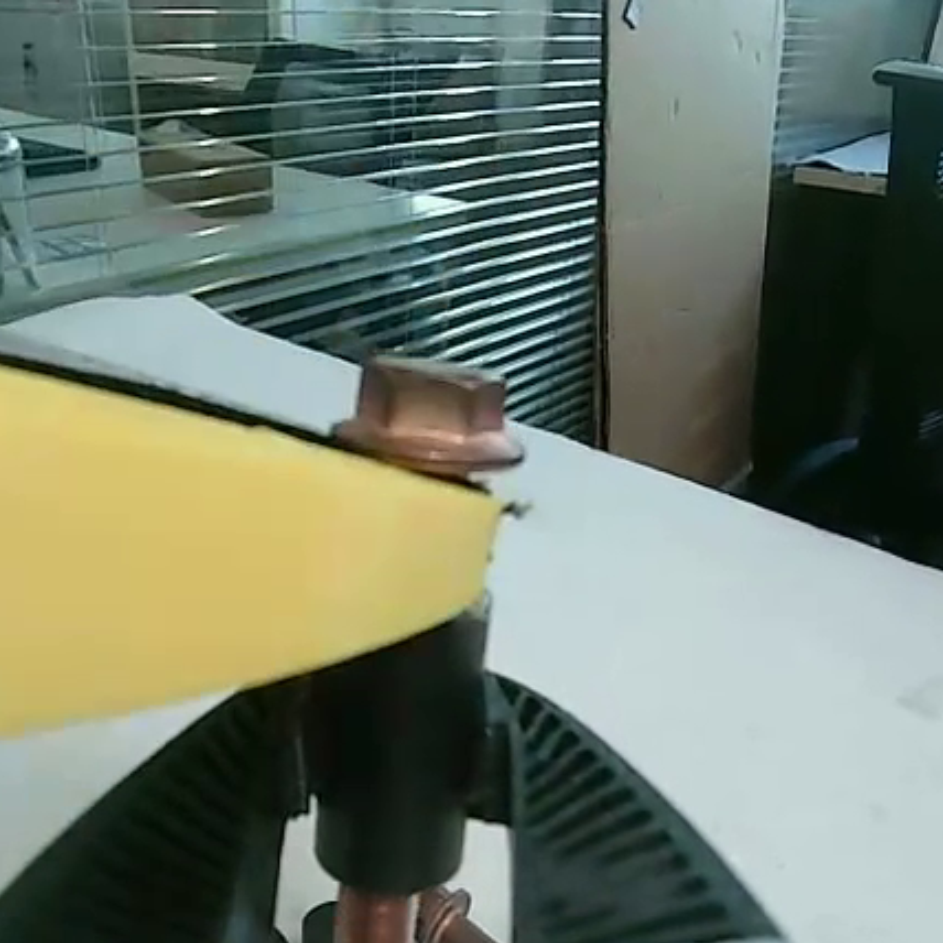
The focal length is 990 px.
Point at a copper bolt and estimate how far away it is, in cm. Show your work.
Position in the image: (428, 417)
Endpoints: (357, 400), (508, 433)
Span in pixels = sqrt((508 - 357)**2 + (433 - 400)**2) = 155 px
Physical span ~ 1.8 cm
Distance from the camera = focal length * physical span / span in pixels = 990 * 1.8 / 155 = 11.5 cm
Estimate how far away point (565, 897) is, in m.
0.086
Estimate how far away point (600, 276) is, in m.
1.865
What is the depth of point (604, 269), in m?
1.839
